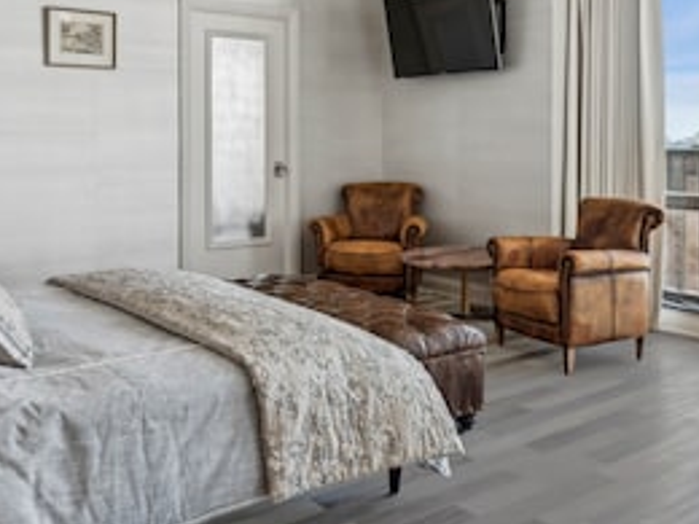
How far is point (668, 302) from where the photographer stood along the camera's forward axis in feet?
17.0

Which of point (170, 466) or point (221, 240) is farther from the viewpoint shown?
point (221, 240)

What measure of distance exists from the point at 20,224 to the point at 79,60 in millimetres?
1092

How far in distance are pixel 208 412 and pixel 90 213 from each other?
11.2 feet

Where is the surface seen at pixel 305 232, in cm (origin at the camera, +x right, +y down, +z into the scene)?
(-33, -25, 656)

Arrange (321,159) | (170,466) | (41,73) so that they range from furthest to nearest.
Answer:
(321,159)
(41,73)
(170,466)

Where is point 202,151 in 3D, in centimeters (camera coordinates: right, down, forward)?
(-103, -80, 601)

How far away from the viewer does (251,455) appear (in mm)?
2524

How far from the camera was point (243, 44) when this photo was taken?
20.1 feet

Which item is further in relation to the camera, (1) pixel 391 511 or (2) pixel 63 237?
(2) pixel 63 237

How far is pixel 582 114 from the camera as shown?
5.36 m

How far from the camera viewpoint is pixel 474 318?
5551mm

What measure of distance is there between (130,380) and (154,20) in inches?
152

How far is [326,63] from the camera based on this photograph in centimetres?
654

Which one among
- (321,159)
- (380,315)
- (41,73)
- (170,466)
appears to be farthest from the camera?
(321,159)

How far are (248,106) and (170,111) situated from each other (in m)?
0.64

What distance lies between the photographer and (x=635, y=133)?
5061 mm

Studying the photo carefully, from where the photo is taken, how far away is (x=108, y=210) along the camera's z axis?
5.64 meters

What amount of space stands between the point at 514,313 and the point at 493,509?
1.97 m

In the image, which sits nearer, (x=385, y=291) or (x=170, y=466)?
(x=170, y=466)

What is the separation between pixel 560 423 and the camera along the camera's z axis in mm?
3571

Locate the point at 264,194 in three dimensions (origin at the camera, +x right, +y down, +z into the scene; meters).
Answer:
(-0.63, -0.52, 6.36)

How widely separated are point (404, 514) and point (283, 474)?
481 millimetres
